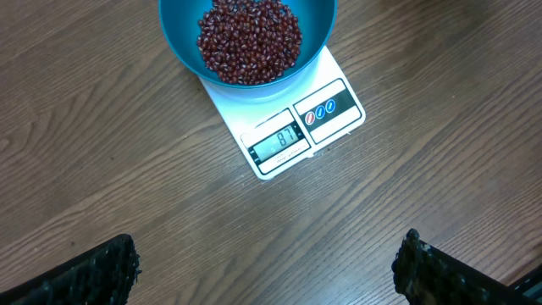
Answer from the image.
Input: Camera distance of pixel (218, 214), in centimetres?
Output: 34.2 cm
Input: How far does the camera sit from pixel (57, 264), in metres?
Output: 0.339 m
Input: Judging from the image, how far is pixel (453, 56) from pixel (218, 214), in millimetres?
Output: 364 mm
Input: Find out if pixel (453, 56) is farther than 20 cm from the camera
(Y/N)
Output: Y
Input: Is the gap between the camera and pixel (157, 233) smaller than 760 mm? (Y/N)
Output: Y
